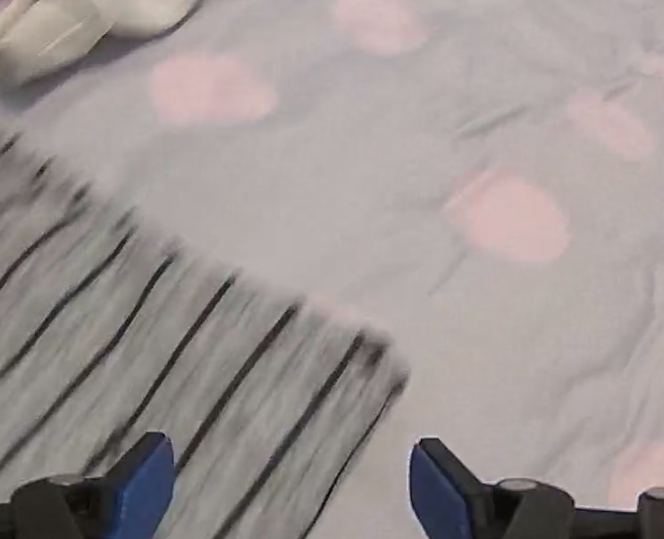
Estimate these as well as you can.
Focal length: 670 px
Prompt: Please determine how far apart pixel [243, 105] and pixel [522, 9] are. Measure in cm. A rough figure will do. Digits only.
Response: 27

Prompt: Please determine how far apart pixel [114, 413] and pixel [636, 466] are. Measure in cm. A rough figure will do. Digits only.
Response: 21

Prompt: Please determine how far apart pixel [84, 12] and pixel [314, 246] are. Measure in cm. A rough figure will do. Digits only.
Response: 18

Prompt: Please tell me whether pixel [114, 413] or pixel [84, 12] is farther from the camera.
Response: pixel [84, 12]

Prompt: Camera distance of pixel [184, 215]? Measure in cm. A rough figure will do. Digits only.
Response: 29

